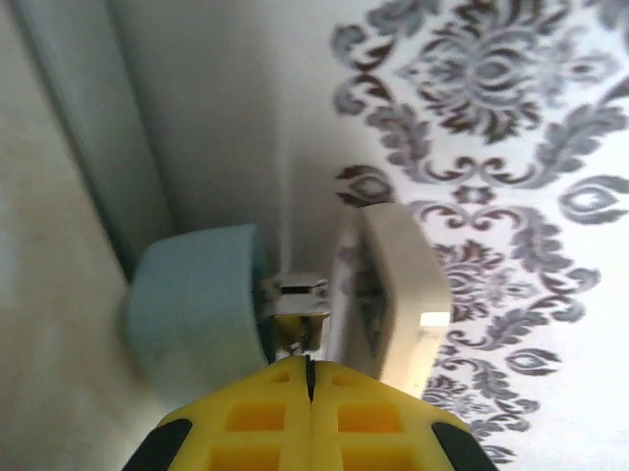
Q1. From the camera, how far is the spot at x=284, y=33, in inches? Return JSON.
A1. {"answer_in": 3.4}

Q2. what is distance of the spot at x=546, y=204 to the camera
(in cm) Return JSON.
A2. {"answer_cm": 9.5}

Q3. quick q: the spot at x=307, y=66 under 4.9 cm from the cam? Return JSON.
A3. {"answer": false}

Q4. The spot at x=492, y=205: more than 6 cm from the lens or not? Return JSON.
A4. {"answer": true}

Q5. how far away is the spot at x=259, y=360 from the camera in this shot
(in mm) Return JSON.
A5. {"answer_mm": 85}

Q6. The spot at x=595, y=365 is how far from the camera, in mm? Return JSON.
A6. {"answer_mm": 119}

